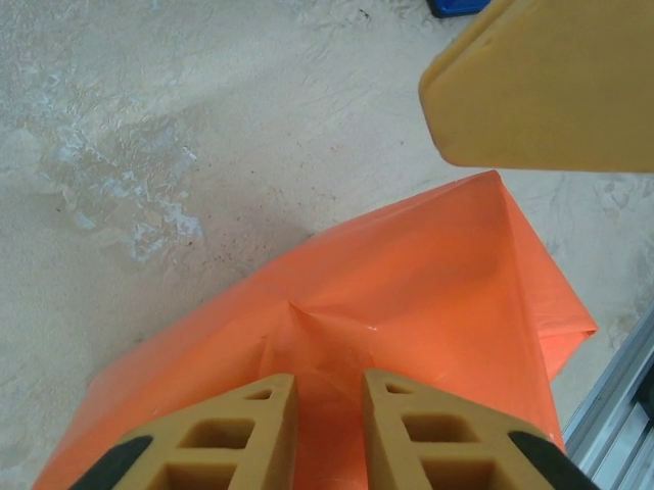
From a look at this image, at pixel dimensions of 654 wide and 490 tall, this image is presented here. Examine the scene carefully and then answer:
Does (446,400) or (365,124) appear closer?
(446,400)

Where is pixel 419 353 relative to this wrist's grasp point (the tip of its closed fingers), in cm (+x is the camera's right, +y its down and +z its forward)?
(2.2, -0.8, 0.2)

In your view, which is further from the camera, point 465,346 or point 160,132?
point 160,132

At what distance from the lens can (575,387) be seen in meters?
0.346

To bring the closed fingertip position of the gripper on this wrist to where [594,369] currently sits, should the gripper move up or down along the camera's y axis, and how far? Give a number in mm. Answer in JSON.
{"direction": "down", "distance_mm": 81}

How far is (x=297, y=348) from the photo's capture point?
0.296 feet

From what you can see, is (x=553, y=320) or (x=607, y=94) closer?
(x=607, y=94)

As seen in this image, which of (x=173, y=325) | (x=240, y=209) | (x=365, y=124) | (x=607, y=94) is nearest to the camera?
(x=607, y=94)

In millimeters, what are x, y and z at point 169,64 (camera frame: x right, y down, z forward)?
(-95, -110, 245)

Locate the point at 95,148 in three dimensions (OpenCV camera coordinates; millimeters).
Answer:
(-128, -53, 222)

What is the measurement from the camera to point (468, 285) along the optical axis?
0.351 ft

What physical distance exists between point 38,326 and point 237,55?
0.654ft

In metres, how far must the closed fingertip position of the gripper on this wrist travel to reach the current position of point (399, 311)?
0.025

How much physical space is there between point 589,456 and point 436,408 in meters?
0.374

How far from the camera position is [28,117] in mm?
212

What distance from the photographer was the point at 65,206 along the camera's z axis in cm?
21.3

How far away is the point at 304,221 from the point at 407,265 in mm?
166

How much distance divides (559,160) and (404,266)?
0.050 m

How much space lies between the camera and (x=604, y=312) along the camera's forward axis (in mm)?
374

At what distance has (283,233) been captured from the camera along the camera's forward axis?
25.9 cm

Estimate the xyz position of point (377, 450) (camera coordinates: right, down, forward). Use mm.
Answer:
(9, 35, 67)

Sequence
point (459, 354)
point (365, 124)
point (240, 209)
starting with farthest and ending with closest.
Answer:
point (365, 124) > point (240, 209) > point (459, 354)

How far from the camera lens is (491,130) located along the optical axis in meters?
0.066

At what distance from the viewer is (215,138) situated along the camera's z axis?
0.821 ft

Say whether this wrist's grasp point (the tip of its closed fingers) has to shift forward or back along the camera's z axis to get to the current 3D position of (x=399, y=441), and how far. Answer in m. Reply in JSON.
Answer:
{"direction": "back", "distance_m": 0.032}

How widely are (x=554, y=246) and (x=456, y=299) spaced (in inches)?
12.19

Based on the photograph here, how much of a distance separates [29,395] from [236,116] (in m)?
0.192
